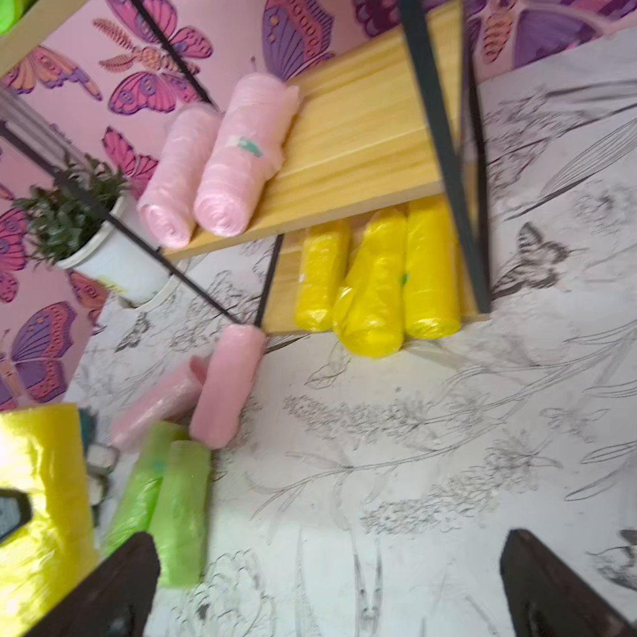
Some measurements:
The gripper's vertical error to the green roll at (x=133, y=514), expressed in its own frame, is 10.5 inches down.
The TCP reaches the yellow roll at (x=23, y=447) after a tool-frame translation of 6.4 inches left, 2.1 inches down and 3.7 inches forward.
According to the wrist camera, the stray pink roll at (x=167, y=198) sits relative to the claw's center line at 1.5 inches up.
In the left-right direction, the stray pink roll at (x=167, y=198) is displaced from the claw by 5.5 inches left.
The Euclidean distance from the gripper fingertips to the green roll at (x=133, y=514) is 16.4 inches.
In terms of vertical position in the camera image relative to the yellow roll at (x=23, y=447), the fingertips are further down.
